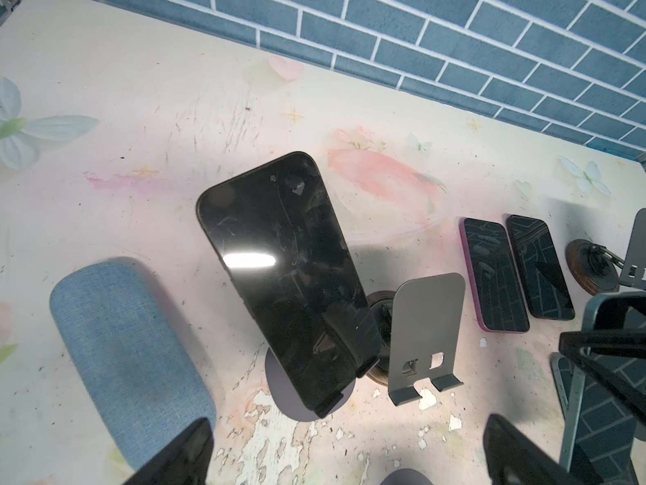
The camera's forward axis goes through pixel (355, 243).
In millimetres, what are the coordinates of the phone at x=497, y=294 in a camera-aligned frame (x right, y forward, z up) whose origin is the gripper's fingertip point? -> (194, 258, 20)
